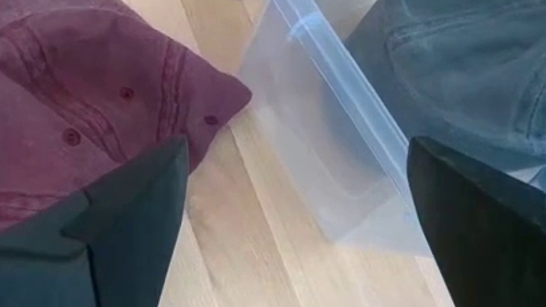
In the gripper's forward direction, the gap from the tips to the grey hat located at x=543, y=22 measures 9.7 centimeters.
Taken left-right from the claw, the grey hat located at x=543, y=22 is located 11.5 centimeters right.
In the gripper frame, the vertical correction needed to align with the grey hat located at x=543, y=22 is 1.6 centimeters up.
